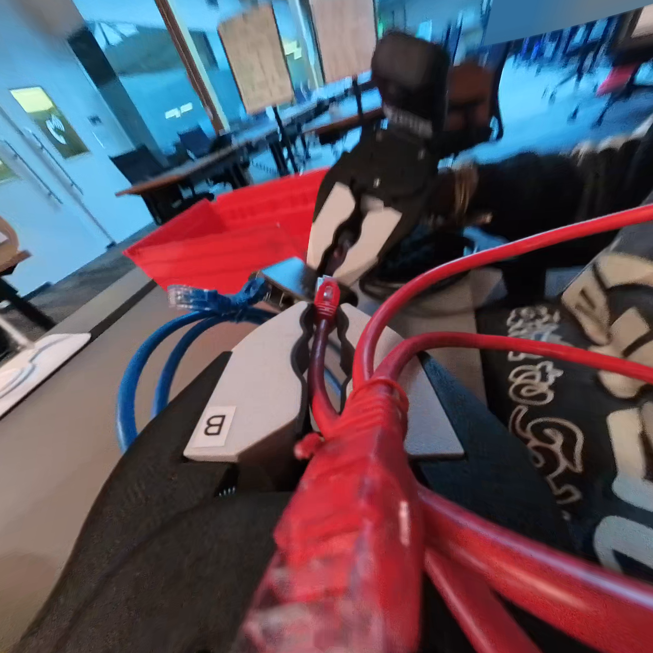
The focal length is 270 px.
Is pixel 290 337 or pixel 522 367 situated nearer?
pixel 290 337

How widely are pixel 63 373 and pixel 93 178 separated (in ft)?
17.782

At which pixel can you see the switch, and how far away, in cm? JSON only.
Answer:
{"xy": [286, 275], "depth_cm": 19.1}

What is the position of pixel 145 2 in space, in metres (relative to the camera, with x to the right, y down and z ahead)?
(-2.826, -5.065, 4.284)

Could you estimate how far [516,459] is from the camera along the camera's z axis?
0.062 m

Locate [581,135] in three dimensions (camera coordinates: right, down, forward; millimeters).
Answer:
(2081, -1560, 2233)

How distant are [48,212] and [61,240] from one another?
1.168 feet

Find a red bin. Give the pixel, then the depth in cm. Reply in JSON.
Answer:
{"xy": [229, 244], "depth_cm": 33.5}

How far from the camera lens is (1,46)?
3.298 meters

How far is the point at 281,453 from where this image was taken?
6.9 cm

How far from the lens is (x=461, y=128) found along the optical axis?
1.622 m

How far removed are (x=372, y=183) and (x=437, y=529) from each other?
0.798 feet

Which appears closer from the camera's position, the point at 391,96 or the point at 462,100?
the point at 391,96

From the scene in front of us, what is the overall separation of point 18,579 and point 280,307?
274 mm

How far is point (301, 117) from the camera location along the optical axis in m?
4.069

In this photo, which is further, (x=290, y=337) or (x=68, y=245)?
(x=68, y=245)

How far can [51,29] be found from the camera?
12.187 ft

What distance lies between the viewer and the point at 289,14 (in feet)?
15.627

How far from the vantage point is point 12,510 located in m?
0.245
